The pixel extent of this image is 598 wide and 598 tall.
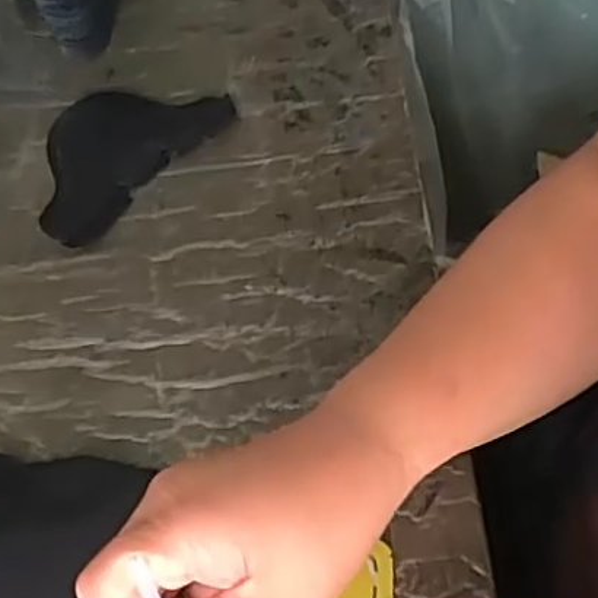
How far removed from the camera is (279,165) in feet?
1.629

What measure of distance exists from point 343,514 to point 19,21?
46.5 cm

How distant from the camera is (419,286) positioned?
446 millimetres

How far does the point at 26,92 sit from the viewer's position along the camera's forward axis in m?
0.553

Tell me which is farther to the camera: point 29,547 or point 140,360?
point 140,360

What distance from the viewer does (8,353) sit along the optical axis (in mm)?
446

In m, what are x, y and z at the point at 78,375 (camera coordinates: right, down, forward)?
(-0.118, 0.041, 0.436)

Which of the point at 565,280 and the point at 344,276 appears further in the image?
the point at 344,276

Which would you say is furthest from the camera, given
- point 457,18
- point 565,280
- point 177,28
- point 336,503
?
point 457,18

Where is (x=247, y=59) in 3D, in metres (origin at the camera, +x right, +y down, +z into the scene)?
(-0.035, -0.161, 0.549)

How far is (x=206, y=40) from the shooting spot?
56.8 centimetres

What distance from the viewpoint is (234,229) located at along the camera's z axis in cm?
47.5

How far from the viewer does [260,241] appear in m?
0.470

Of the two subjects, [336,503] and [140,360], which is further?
[140,360]

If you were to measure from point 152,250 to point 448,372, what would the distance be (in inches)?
8.43

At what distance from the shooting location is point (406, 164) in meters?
0.485

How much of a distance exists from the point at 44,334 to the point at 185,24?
0.840 ft

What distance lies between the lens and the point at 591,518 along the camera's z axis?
0.376 m

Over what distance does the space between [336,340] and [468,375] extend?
4.56 inches

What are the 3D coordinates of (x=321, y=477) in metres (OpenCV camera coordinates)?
(0.008, 0.064, 0.291)

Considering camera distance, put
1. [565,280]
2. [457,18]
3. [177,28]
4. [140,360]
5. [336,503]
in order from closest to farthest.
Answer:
1. [336,503]
2. [565,280]
3. [140,360]
4. [177,28]
5. [457,18]

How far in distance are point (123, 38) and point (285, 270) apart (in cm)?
23.3

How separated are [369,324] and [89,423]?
0.154 metres
